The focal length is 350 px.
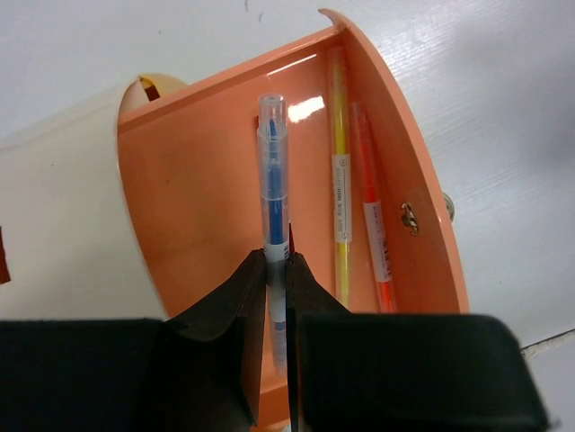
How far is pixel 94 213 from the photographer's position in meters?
0.126

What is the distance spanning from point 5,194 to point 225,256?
0.327ft

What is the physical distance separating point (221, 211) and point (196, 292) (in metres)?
0.049

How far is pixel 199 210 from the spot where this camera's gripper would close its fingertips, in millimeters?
60

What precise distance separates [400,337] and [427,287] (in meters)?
0.147

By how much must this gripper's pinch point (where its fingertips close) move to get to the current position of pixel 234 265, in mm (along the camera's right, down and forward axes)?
(-24, 9, 47)

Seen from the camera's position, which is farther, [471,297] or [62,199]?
[471,297]

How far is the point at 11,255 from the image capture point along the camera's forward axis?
13.0cm

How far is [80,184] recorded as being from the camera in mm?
129

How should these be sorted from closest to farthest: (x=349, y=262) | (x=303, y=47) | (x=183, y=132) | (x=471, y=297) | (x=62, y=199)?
1. (x=62, y=199)
2. (x=303, y=47)
3. (x=183, y=132)
4. (x=349, y=262)
5. (x=471, y=297)

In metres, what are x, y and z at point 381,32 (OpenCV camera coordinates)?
(0.085, -0.173, 0.330)

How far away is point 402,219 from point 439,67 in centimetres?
23.6

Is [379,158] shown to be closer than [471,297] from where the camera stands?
Yes

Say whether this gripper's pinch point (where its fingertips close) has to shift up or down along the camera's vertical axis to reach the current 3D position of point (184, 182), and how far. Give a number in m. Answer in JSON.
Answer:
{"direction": "up", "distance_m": 0.036}

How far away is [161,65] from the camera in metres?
0.334

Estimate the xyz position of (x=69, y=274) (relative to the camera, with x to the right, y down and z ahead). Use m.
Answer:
(-0.080, 0.021, 0.126)

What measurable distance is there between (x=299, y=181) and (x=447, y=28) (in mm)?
258

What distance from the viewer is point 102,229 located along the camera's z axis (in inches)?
4.91

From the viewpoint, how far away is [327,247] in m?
0.196

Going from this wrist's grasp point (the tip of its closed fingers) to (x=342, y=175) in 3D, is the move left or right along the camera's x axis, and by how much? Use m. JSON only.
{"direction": "right", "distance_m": 0.034}

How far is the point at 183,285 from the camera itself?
19.6cm

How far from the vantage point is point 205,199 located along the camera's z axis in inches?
7.30

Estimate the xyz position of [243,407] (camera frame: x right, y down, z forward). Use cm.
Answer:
(-1.0, 4.0, 7.4)

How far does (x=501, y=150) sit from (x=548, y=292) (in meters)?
0.185

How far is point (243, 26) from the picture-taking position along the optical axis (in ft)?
1.070

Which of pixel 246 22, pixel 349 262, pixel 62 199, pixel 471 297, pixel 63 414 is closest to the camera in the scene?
pixel 63 414

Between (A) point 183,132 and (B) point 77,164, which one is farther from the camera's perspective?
(A) point 183,132
